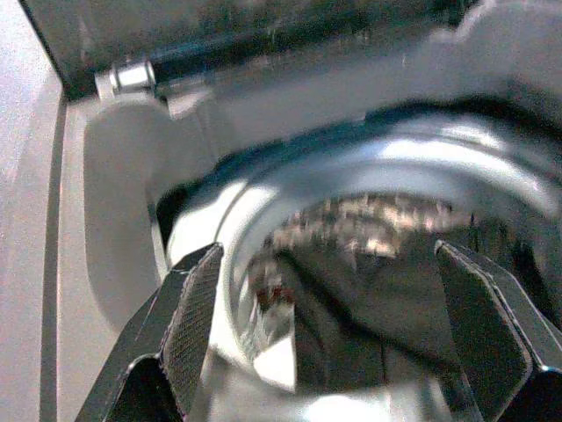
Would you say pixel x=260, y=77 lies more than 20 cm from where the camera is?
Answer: yes
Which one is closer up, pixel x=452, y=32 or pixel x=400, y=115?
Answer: pixel x=452, y=32
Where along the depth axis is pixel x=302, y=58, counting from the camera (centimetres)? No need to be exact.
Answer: approx. 30 cm
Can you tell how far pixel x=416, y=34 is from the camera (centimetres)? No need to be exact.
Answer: approx. 32 cm
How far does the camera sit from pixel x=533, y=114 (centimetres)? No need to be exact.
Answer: approx. 37 cm
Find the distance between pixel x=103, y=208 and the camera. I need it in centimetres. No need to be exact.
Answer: approx. 18 cm
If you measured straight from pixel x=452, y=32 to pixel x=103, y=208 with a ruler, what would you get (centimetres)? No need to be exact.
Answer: approx. 33 cm
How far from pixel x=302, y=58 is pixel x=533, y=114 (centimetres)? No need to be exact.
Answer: approx. 25 cm
